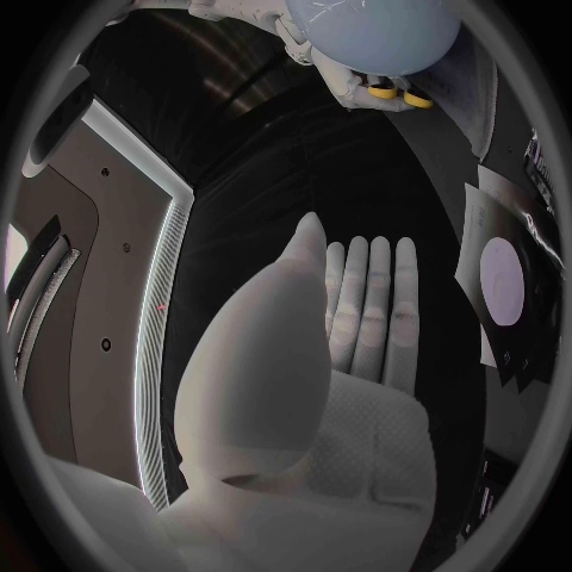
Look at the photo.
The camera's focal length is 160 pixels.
Depth estimate for the point at (176,304), please.
1. 0.548 meters
2. 0.267 meters
3. 0.130 meters
4. 1.124 meters
4
Depth estimate for the point at (299,165), please.
1. 0.502 meters
2. 0.821 meters
2
Depth estimate for the point at (171,314), please.
1. 1.146 meters
2. 5.309 meters
3. 0.532 meters
4. 2.466 meters
1
Depth estimate for the point at (271,147), please.
1. 2.151 meters
2. 1.003 meters
2
Depth estimate for the point at (207,237), please.
1. 1.108 meters
2. 1.875 meters
3. 3.172 meters
1
Depth estimate for the point at (355,218), please.
1. 0.600 meters
2. 0.277 meters
1
